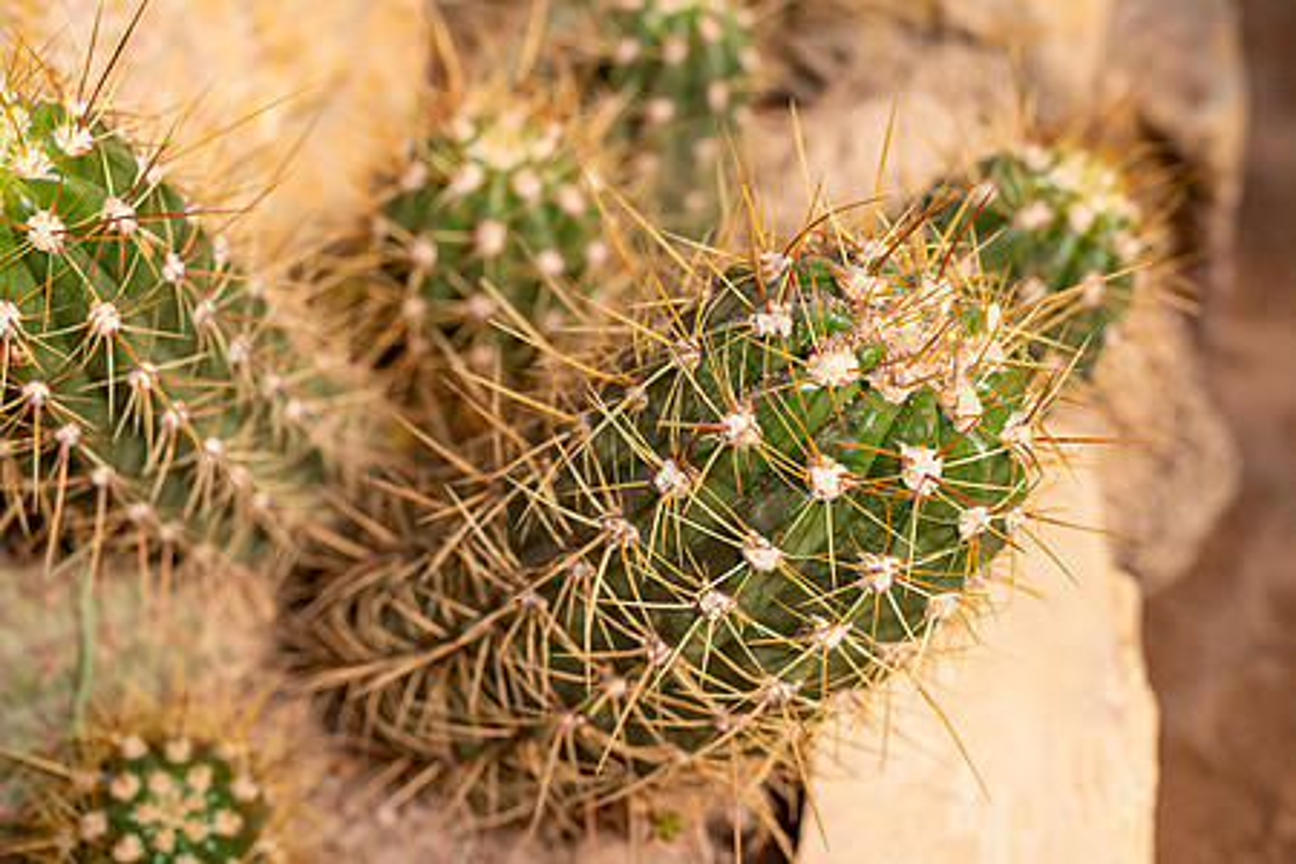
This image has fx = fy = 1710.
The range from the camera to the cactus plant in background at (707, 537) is forty-six centimetres.
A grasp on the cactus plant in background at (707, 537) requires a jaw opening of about eleven centimetres.
